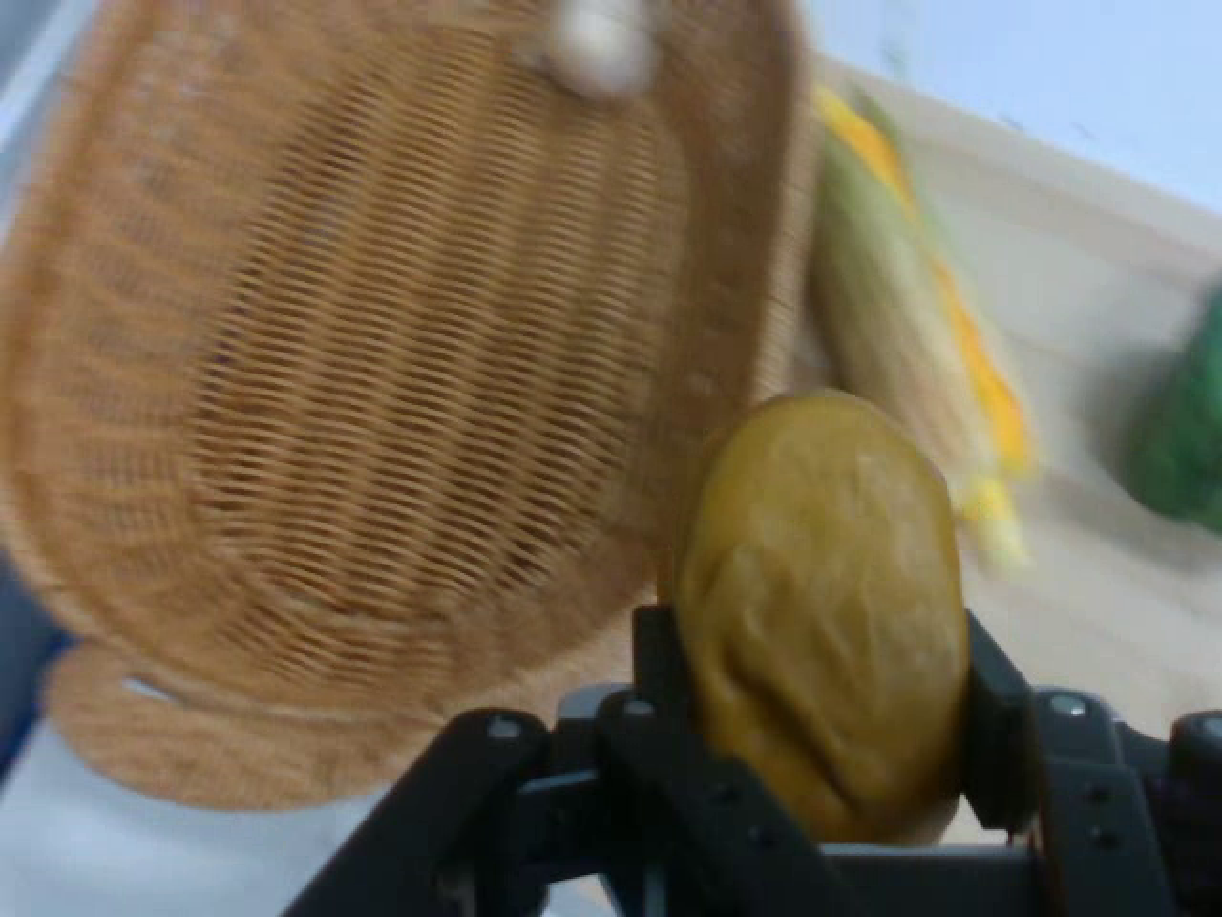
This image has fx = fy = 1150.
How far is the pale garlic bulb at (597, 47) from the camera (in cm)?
46.7
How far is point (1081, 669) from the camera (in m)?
0.396
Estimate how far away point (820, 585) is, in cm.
15.2
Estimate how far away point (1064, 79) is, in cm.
48.9
